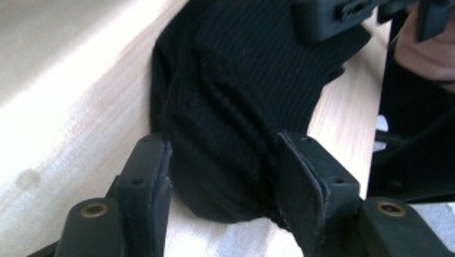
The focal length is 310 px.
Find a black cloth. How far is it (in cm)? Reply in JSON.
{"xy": [239, 77], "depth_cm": 10.8}
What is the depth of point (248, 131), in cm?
10.0
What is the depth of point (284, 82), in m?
0.133
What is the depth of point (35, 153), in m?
0.095
